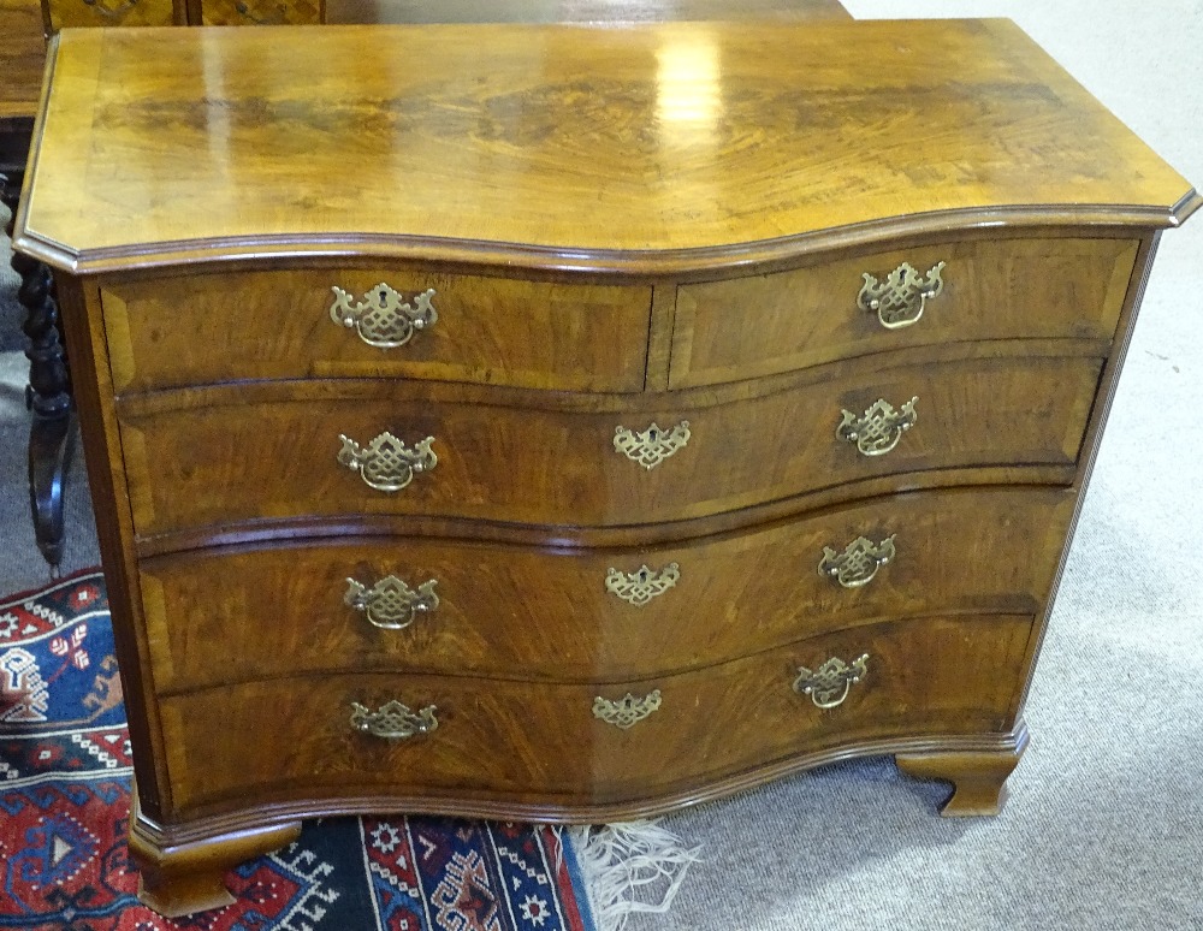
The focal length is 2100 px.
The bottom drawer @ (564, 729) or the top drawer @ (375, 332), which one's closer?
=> The top drawer, by the look of it.
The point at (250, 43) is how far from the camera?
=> Roughly 2.24 meters from the viewpoint.
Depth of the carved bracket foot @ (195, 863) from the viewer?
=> It's roughly 2.32 meters from the lens.
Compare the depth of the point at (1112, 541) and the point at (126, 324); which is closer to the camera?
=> The point at (126, 324) is closest.
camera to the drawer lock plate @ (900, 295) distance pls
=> I'd estimate 2.08 meters.
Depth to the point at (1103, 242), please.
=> Somewhere near 2.10 meters.
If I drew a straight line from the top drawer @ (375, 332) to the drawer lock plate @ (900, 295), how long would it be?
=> Roughly 0.52 meters.
